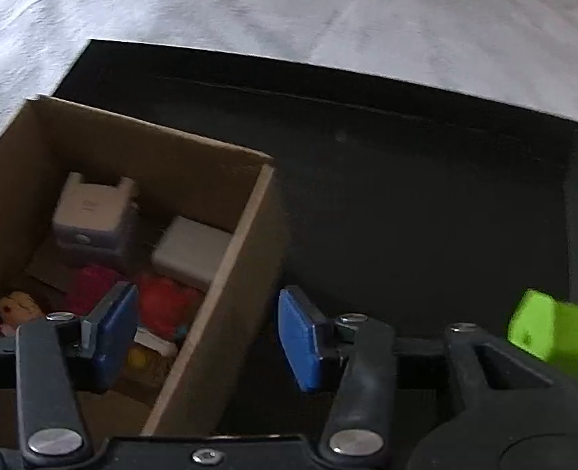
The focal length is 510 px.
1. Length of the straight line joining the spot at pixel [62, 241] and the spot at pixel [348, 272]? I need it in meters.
The spot at pixel [348, 272] lies at a distance from the spot at pixel [62, 241] of about 0.181m.
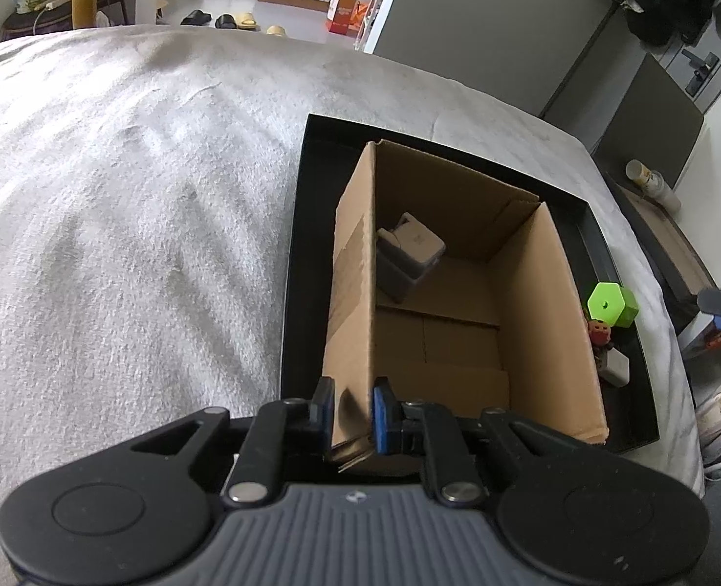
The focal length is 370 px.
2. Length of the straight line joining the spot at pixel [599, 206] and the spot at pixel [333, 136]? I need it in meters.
The spot at pixel [333, 136] lies at a distance from the spot at pixel [599, 206] of about 0.507m.
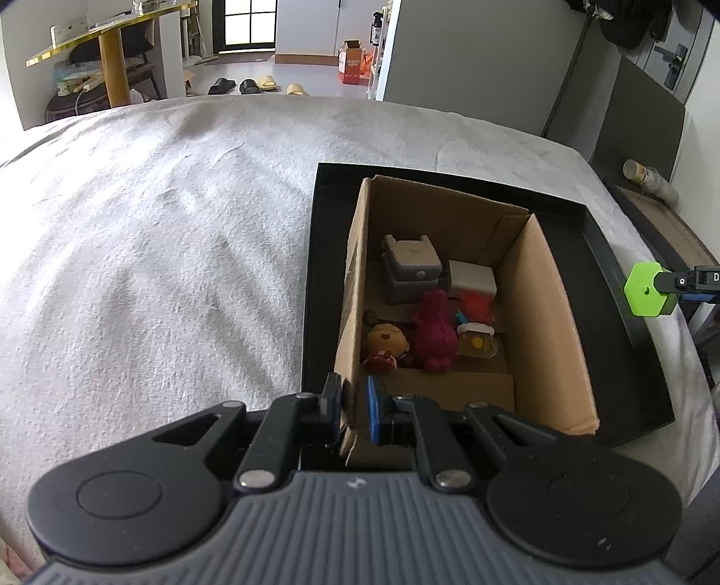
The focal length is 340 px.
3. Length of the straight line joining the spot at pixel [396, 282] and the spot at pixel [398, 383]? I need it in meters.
The spot at pixel [398, 383] lies at a distance from the spot at pixel [396, 282] of about 0.082m.
